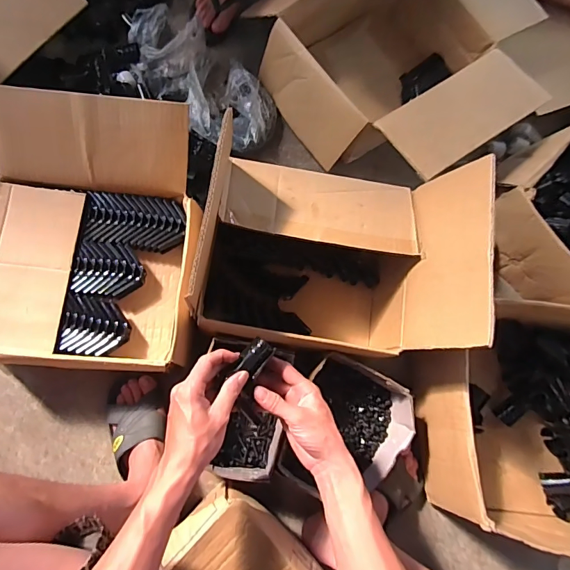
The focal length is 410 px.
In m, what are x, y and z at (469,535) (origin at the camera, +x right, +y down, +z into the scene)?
(0.290, 0.409, 0.724)

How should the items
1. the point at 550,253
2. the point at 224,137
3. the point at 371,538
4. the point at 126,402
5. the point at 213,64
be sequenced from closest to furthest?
the point at 371,538 → the point at 224,137 → the point at 126,402 → the point at 550,253 → the point at 213,64

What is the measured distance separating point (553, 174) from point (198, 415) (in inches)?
28.79

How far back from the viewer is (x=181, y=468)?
416mm

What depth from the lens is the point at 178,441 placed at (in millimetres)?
433

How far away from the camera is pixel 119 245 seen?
627 millimetres

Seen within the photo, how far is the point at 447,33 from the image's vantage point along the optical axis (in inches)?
34.08

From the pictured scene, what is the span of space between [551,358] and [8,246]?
90.0 centimetres

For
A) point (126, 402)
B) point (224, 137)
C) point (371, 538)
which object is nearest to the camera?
point (371, 538)

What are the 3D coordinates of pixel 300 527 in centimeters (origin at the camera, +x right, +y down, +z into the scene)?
(1.7, 38.5, 66.3)

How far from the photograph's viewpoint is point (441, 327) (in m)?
0.59

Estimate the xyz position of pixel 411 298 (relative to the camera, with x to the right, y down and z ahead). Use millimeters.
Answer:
(181, 20, 645)

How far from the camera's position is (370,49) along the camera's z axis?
929 mm

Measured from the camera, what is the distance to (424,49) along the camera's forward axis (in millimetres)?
915

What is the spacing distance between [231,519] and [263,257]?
41.2cm

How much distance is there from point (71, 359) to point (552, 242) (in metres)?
0.79

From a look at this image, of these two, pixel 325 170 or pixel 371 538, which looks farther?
pixel 325 170

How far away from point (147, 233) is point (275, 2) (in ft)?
1.72

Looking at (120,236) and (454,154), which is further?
(454,154)

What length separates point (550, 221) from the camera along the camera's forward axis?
0.74 meters

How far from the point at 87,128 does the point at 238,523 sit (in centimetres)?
60.3

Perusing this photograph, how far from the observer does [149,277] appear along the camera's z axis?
2.127ft

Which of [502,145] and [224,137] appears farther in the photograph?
[502,145]
